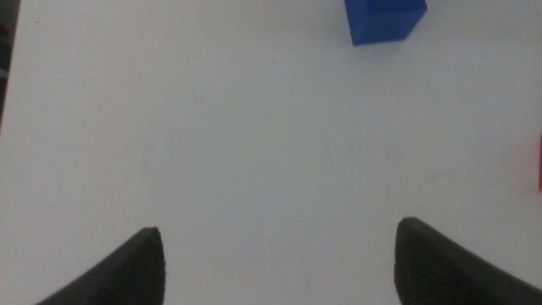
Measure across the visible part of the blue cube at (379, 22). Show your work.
Physical span: about 6.1 cm
Edge pixels: (349, 22), (417, 22)
Apparent span = 417 - 349 = 68 px
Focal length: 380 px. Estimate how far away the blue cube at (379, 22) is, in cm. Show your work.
Depth = focal length * physical span / apparent span = 380 * 6.1 / 68 = 34.1 cm
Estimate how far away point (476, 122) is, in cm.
35.8
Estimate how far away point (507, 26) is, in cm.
38.3
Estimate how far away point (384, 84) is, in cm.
36.4
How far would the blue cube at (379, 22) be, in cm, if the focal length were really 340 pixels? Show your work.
Depth = focal length * physical span / apparent span = 340 * 6.1 / 68 = 30.5 cm
